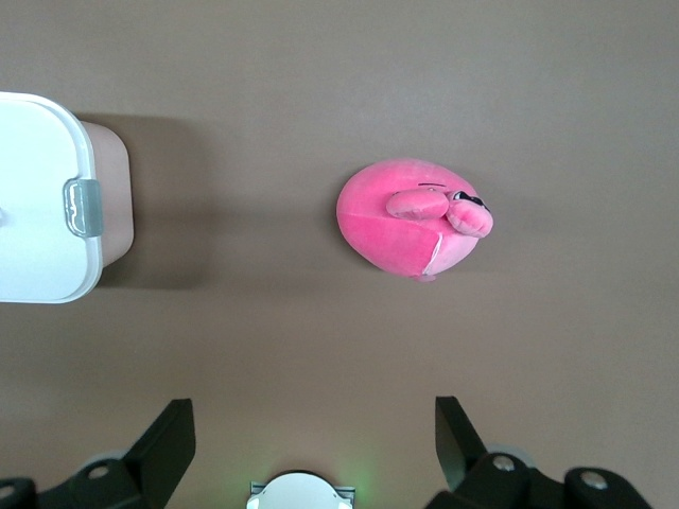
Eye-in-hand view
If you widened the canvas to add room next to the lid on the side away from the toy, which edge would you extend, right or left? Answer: left
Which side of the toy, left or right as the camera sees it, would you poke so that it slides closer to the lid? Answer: right
